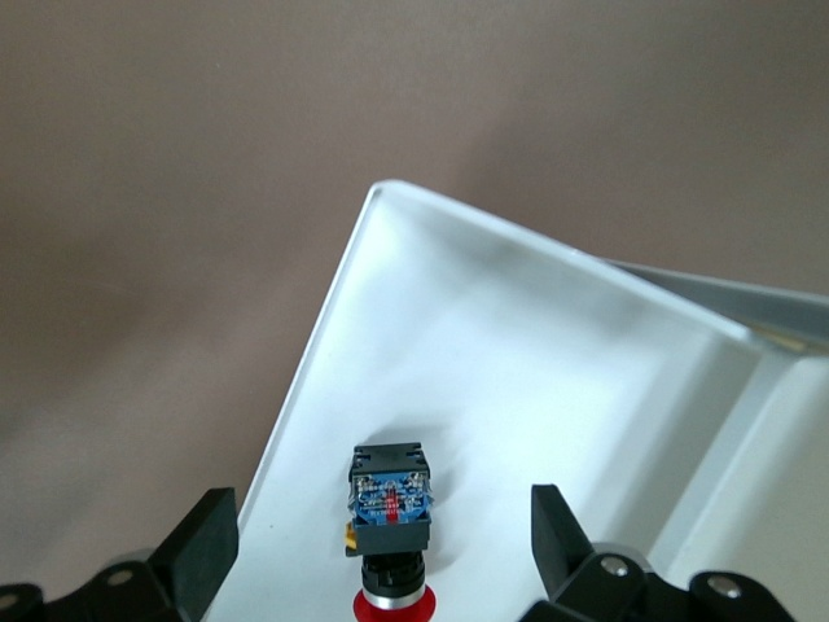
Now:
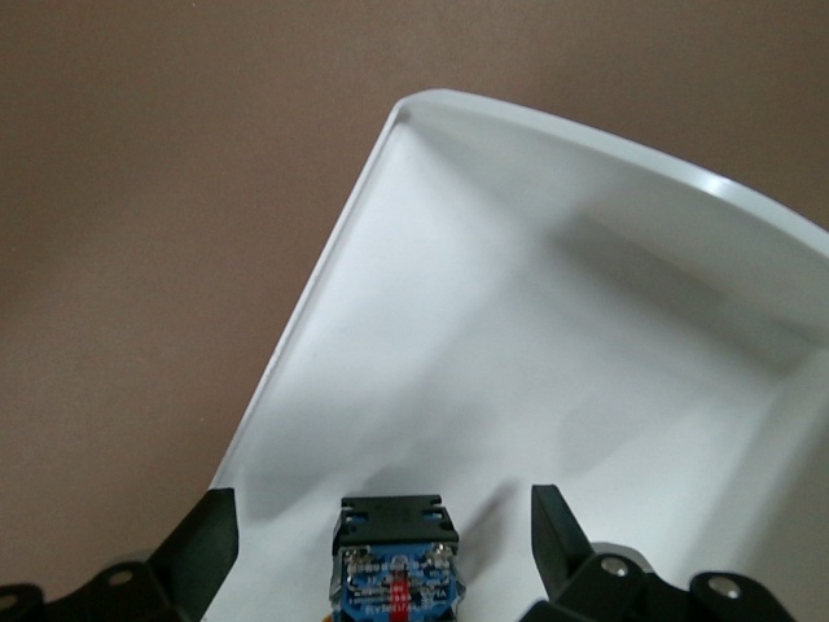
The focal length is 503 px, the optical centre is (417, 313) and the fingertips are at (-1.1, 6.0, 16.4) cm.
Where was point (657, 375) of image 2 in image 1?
[569, 357]
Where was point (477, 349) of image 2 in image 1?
[440, 345]
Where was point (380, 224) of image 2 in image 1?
[368, 264]
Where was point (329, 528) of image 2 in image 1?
[347, 464]
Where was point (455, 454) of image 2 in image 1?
[429, 414]
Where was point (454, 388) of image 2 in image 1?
[425, 371]
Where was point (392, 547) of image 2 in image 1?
[385, 475]
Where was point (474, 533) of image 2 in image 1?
[446, 466]
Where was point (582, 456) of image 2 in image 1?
[518, 413]
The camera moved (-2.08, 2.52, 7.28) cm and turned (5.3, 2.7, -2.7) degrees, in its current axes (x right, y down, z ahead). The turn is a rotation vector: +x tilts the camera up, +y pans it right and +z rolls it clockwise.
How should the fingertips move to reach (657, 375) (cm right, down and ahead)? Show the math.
In image 1: (569, 357)
Lens distortion: small
With the camera's turn undone = (569, 357) rotated by (-5.3, -2.7, 2.7) degrees = (542, 410)
Disparity in x = 542 - 657 = -115 px
Pixels from centre = 542 - 417 = 125 px
Depth = (focal length * move right - pixels from centre * move ahead) / disparity = (503 * (-2.08) - 125 * 7.28) / (-115) = (-1046.24 - 910) / (-115) = -1956.24 / (-115) = 17.0 cm
Right of the camera = (x - centre x) * depth / focal length = (657 - 417) * 17.0 / 503 = 8.1 cm
Down from the camera = (y - centre y) * depth / focal length = (375 - 313) * 17.0 / 503 = 2.1 cm
From the fingertips = (right, down, depth) - fingertips = (8.1, 2.1, 17.0) - (-1.1, 6.0, 16.4) = (9.2, -3.9, 0.6) cm
Would closing now pinch that exact spot? no
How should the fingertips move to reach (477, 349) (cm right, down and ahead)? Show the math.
In image 1: (440, 345)
Lens distortion: small
With the camera's turn undone = (440, 345) rotated by (-5.3, -2.7, 2.7) degrees = (414, 393)
Disparity in x = 414 - 477 = -63 px
Pixels from centre = 414 - 417 = -3 px
Depth = (focal length * move right - pixels from centre * move ahead) / disparity = (503 * (-2.08) - (-3) * 7.28) / (-63) = (-1046.24 - (-21.84)) / (-63) = -1024.4 / (-63) = 16.3 cm
Right of the camera = (x - centre x) * depth / focal length = (477 - 417) * 16.3 / 503 = 1.9 cm
Down from the camera = (y - centre y) * depth / focal length = (349 - 313) * 16.3 / 503 = 1.2 cm
From the fingertips = (right, down, depth) - fingertips = (1.9, 1.2, 16.3) - (-1.1, 6.0, 16.4) = (3.0, -4.8, -0.1) cm
Would closing now pinch that exact spot? no
